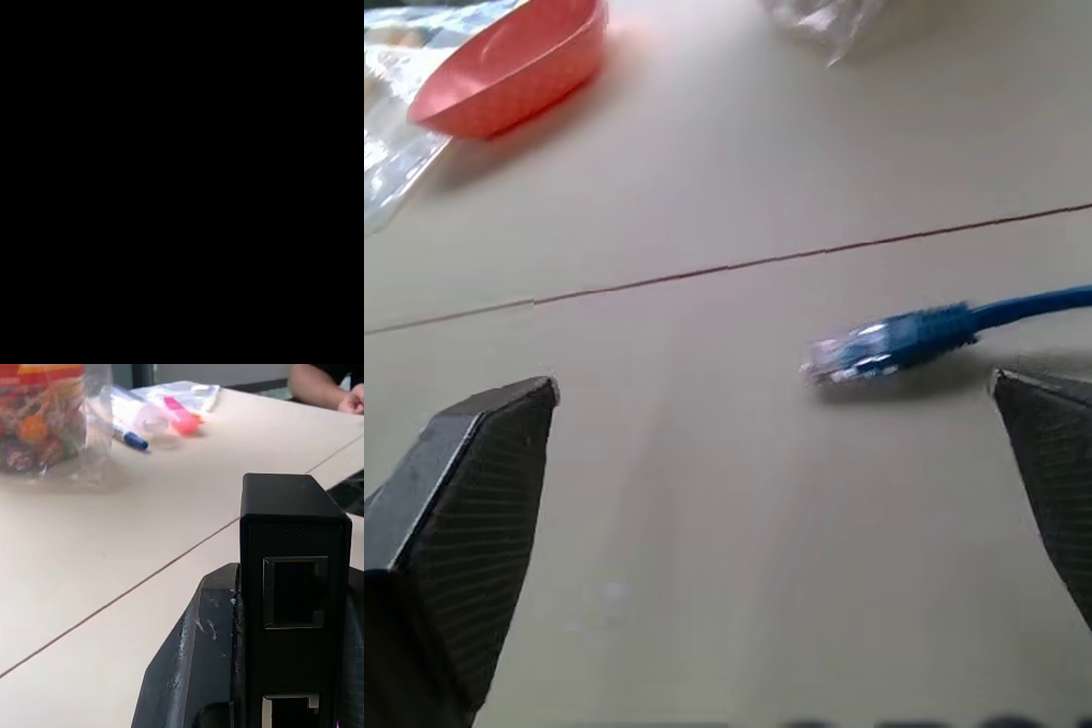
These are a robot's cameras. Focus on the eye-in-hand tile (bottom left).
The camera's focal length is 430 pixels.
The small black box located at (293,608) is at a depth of 0.074 m.
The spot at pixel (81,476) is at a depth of 0.374 m.
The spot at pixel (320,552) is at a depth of 0.072 m.
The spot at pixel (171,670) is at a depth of 0.064 m.
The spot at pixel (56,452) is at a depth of 0.351 m.
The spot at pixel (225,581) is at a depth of 0.081 m.
